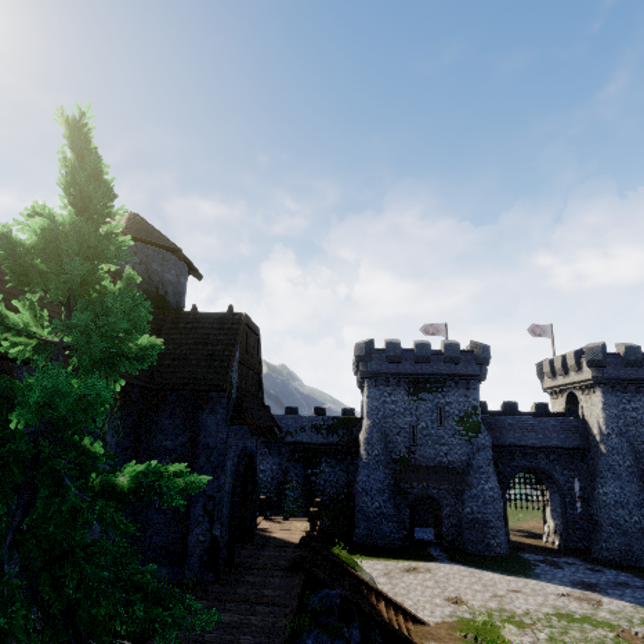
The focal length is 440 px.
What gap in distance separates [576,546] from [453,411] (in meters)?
15.2

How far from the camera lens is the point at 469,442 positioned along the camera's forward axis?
38.7m

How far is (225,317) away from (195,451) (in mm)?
5196

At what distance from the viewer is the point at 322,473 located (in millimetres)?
41546

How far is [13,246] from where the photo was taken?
20.1 feet

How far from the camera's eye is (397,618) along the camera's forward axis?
1634cm

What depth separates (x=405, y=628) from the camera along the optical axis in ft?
52.3

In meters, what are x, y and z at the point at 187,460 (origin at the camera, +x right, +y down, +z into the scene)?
(-4.54, 4.69, 14.56)

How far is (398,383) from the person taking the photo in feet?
131

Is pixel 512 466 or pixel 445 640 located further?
pixel 512 466

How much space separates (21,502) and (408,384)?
3638 centimetres

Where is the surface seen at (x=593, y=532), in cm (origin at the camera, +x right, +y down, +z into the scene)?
(2340, 1835, 3957)

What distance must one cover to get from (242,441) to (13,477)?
11.9 m

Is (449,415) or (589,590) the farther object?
(449,415)

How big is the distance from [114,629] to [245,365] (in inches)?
364

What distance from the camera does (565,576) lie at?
30673 millimetres

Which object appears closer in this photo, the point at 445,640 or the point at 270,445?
the point at 445,640

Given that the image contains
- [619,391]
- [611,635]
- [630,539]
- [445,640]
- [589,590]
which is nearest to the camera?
[445,640]

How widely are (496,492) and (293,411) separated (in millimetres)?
20370

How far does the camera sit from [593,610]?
2409 centimetres

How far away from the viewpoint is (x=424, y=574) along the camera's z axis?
28.6 meters

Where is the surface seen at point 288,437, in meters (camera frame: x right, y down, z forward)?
(-3.32, 11.10, 41.98)

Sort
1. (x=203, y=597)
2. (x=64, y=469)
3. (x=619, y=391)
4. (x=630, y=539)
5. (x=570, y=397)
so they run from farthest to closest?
(x=570, y=397), (x=619, y=391), (x=630, y=539), (x=203, y=597), (x=64, y=469)
